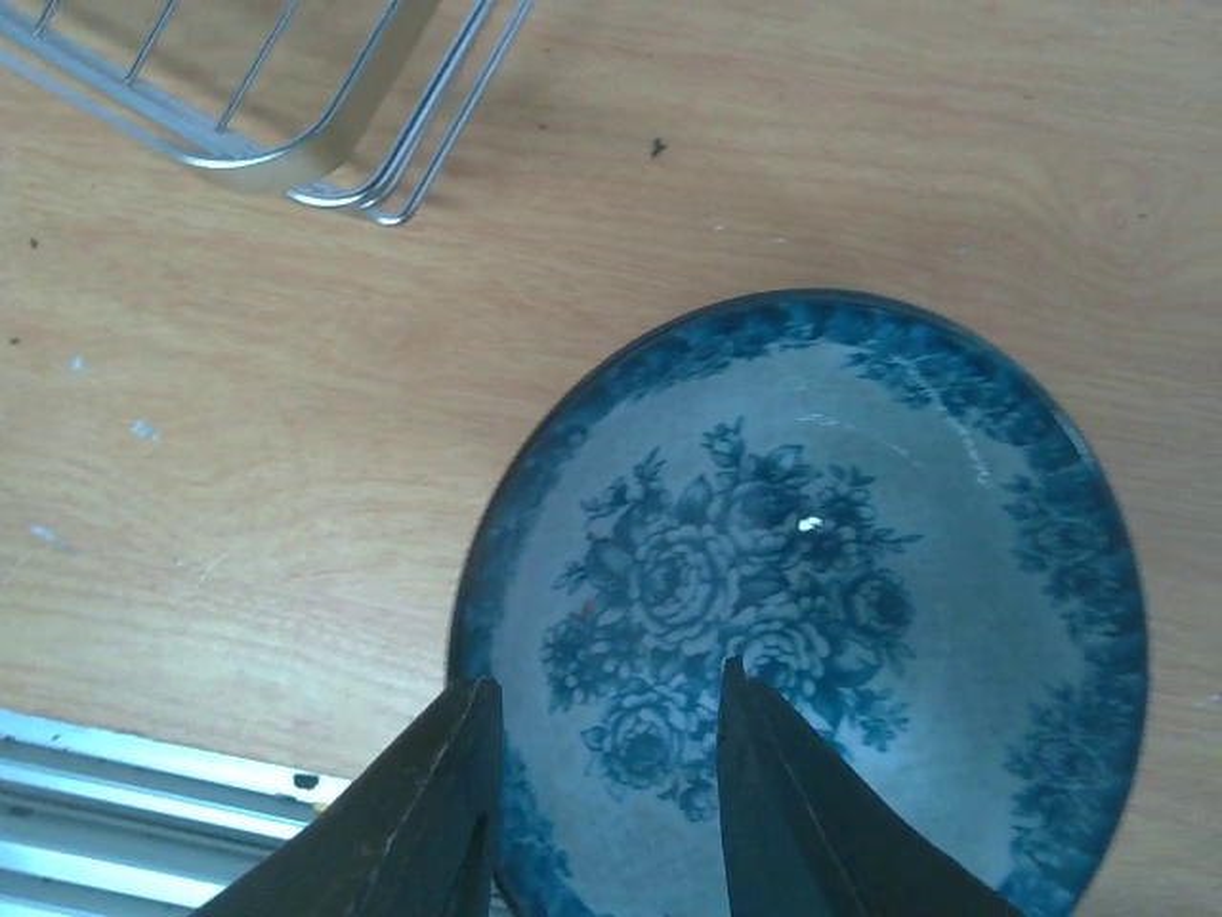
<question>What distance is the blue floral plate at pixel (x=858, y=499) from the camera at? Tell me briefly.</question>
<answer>The range from the camera to the blue floral plate at pixel (x=858, y=499) is 15.8cm.</answer>
